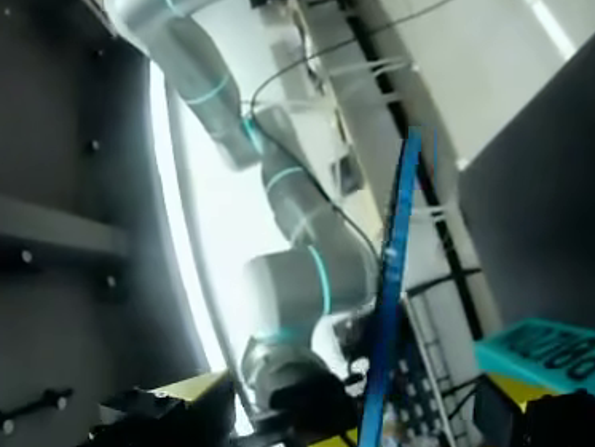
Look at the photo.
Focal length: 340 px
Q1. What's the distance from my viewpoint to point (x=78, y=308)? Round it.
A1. That's 8 ft.

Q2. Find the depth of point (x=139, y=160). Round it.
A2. Roughly 11 ft from the viewpoint.

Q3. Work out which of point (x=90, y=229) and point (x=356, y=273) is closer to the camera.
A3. I'd say point (x=356, y=273).

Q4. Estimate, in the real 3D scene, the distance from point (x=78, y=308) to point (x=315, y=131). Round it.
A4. ~9 ft

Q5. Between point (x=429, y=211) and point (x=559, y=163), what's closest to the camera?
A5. Point (x=559, y=163) is in front.

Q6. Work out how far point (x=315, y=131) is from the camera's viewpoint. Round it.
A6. Close to 11 ft.

